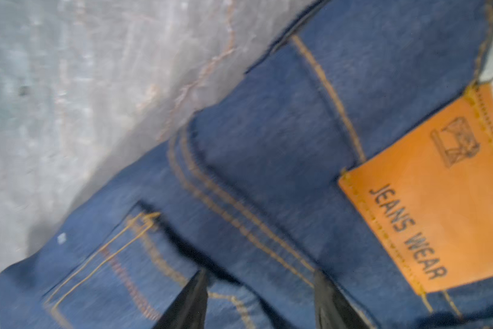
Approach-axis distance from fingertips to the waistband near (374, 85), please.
About 1.8 cm.
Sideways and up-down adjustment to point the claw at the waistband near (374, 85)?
4.4 cm right and 7.9 cm up to line up with the waistband near (374, 85).
